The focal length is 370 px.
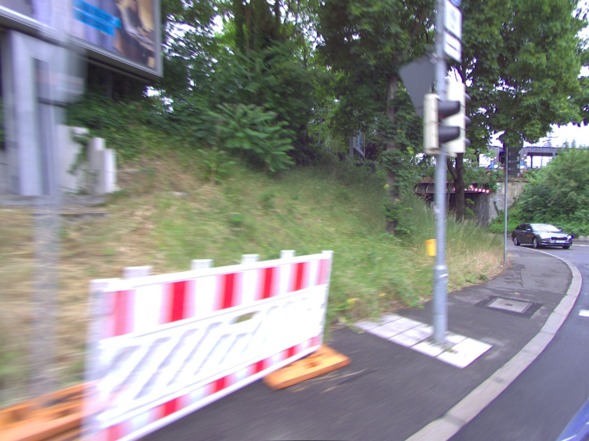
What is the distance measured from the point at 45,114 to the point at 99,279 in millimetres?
3353

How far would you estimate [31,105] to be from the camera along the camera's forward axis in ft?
19.4

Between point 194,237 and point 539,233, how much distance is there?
21668 mm

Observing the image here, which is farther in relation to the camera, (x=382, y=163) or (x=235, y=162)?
(x=382, y=163)

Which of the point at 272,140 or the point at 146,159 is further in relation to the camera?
the point at 272,140

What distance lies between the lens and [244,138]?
27.9ft

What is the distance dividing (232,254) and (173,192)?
2124mm

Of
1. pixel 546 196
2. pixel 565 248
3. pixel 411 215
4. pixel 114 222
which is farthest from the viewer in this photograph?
pixel 546 196

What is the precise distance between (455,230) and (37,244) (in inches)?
364

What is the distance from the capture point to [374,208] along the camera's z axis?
10.9 m

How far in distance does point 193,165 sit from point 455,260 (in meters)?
6.61

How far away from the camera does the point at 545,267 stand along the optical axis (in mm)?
10746

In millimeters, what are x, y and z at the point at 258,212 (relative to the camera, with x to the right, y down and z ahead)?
(-753, -173, 7808)

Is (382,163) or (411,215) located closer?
(382,163)

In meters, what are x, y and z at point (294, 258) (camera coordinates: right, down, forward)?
(0.01, 0.59, 5.89)

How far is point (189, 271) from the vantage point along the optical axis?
4808 mm

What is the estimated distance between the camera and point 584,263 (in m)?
12.3

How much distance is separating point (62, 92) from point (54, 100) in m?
0.26

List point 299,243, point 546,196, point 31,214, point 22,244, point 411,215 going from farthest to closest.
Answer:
point 546,196 → point 411,215 → point 299,243 → point 31,214 → point 22,244

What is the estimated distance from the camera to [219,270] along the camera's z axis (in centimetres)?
522

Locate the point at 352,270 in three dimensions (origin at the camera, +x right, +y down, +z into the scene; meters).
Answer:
(1.01, 0.84, 6.34)

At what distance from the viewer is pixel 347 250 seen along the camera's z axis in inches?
290

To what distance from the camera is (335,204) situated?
962 centimetres
